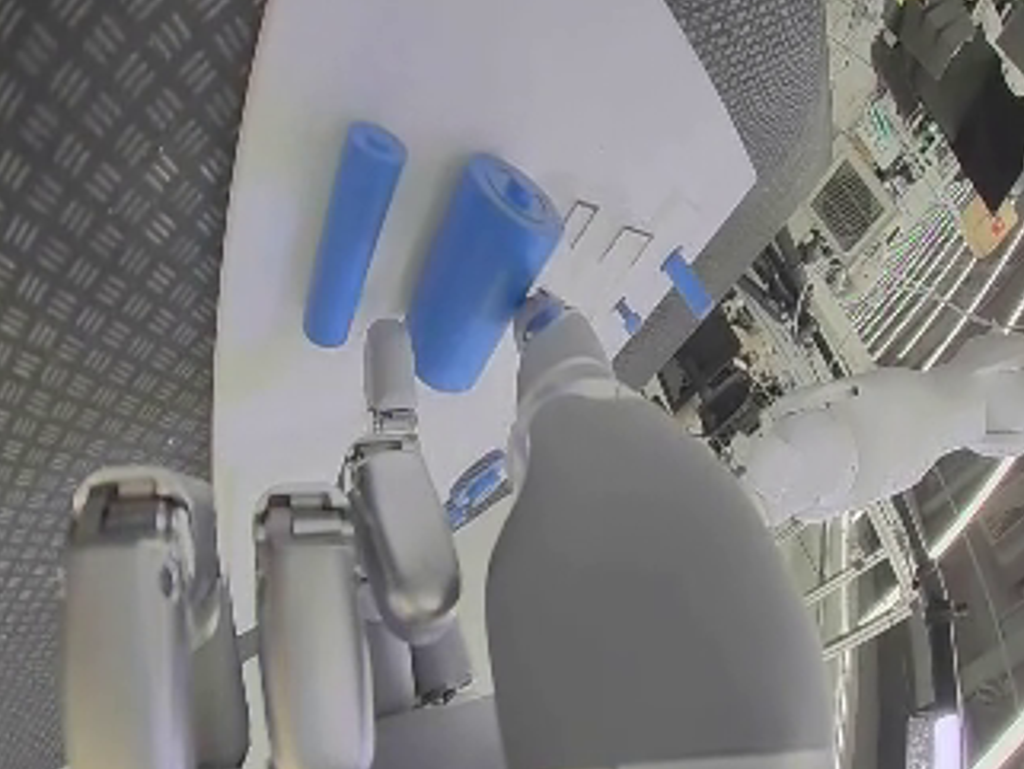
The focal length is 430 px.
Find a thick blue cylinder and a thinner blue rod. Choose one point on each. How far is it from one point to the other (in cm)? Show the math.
Thick blue cylinder: at (476, 269), depth ≈ 11.7 cm
Thinner blue rod: at (349, 234), depth ≈ 9.3 cm
Difference in the image plane ≈ 2.9 cm
Depth difference = 11.7 - 9.3 = 2.4 cm
Straight-line distance = sqrt(difference in the image plane^2 + depth difference^2) = sqrt(2.9^2 + 2.4^2) = 3.8 cm
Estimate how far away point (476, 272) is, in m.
0.118
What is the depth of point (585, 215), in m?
0.154
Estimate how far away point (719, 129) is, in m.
0.195
